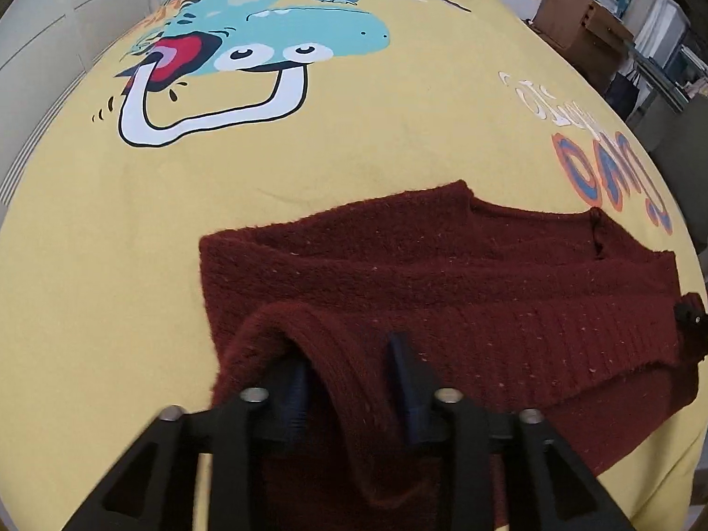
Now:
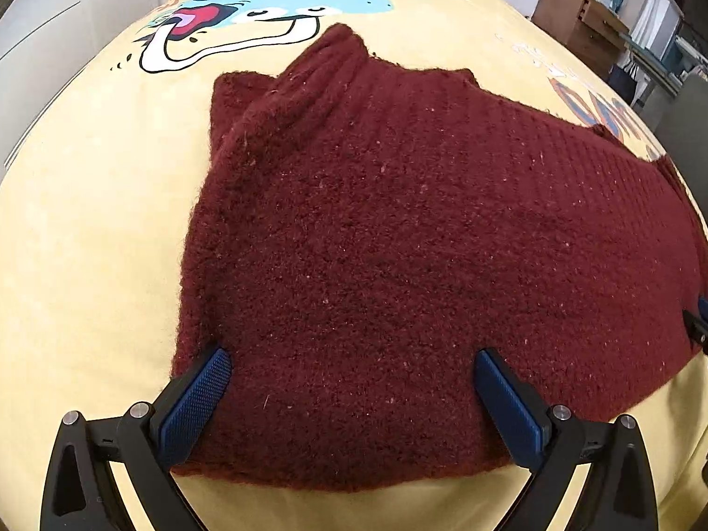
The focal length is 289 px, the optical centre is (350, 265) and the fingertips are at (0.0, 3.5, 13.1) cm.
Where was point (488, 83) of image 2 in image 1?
[488, 177]
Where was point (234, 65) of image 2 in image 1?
[217, 154]
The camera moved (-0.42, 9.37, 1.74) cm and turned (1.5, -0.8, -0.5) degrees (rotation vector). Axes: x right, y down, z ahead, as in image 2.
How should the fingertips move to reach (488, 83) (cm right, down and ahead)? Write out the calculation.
Same point in image 1: (488, 177)
Lens distortion: too large to triangulate
Estimated depth ≈ 20.8 cm
Right of the camera ≈ 12.8 cm
Down from the camera ≈ -17.0 cm
From the fingertips = (right, down, depth) - fingertips = (12.8, -17.0, 20.8) - (0.0, 3.5, 13.1) = (12.8, -20.5, 7.7) cm
Between the fingers? no
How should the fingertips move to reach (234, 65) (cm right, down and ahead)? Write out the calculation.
Same point in image 1: (217, 154)
Lens distortion: too large to triangulate
Estimated depth ≈ 20.2 cm
Right of the camera ≈ -10.7 cm
Down from the camera ≈ -18.5 cm
From the fingertips = (right, down, depth) - fingertips = (-10.7, -18.5, 20.2) - (0.0, 3.5, 13.1) = (-10.7, -22.0, 7.1) cm
Between the fingers? no
